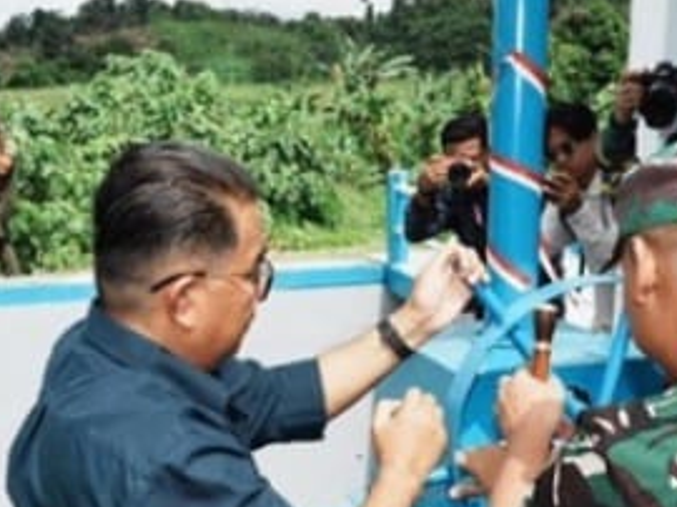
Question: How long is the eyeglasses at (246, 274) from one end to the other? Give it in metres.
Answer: 0.14 m

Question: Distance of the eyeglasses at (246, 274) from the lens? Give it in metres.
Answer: 1.81 m

